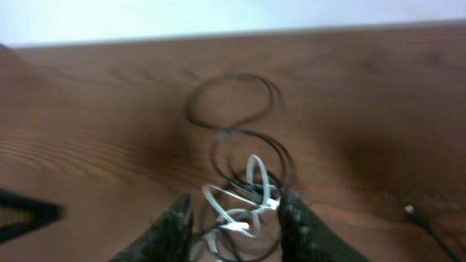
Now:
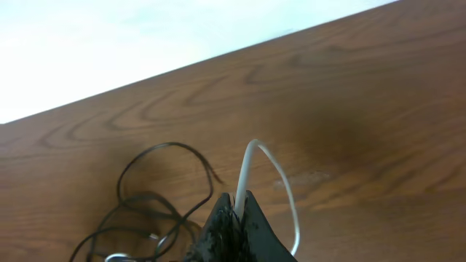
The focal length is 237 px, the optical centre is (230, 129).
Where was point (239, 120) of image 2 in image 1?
[345, 107]
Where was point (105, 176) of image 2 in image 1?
[176, 124]
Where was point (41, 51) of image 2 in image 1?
out of view
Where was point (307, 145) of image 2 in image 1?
[433, 161]
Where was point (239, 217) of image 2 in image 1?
on the gripper
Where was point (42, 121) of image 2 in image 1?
[116, 49]
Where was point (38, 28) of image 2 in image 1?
out of view
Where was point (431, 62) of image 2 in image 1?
out of view
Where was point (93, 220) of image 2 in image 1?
[156, 166]
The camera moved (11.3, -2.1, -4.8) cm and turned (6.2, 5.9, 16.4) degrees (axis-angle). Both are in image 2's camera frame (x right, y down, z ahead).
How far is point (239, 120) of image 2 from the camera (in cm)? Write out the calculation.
In image 1: (345, 107)
Lens distortion: small
Corrected for the turn = (345, 107) rotated by (-6.2, -5.9, -16.4) degrees = (309, 106)
Disparity in x = 309 - 239 = 70 px
Pixels from centre = 309 - 230 = 79 px
Depth = (focal length * move right - pixels from centre * move ahead) / disparity = (237 * 11.3 - 79 * (-4.8)) / 70 = (2678.1 - (-379.2)) / 70 = 3057.3 / 70 = 43.7 cm
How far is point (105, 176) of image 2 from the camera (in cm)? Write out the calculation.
In image 1: (176, 124)
Lens distortion: small
Corrected for the turn = (176, 124) rotated by (-6.2, -5.9, -16.4) degrees = (154, 169)
Disparity in x = 154 - 105 = 49 px
Pixels from centre = 154 - 230 = -76 px
Depth = (focal length * move right - pixels from centre * move ahead) / disparity = (237 * 11.3 - (-76) * (-4.8)) / 49 = (2678.1 - 364.8) / 49 = 2313.3 / 49 = 47.2 cm
